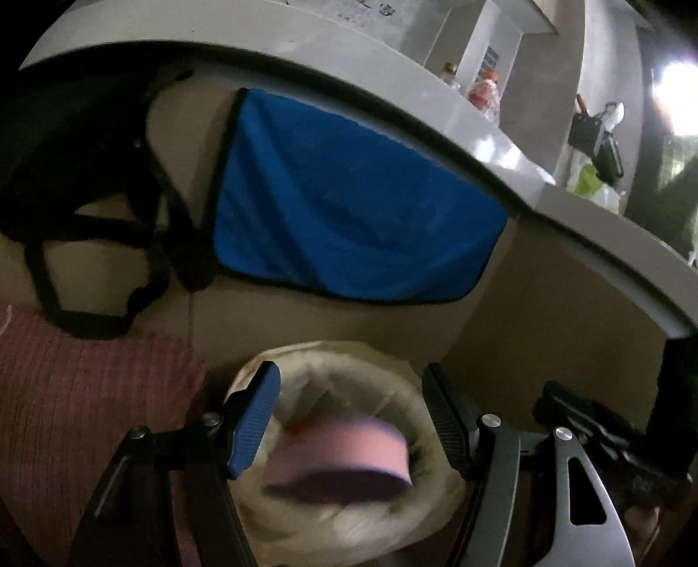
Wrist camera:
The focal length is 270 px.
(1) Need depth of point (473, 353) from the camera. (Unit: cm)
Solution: 41.1
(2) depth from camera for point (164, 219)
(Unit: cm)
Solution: 16.6
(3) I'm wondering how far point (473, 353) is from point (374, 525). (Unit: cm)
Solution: 33.5
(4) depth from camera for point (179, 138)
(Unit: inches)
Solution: 6.1
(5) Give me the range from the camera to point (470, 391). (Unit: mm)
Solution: 404
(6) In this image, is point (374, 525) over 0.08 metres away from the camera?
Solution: yes
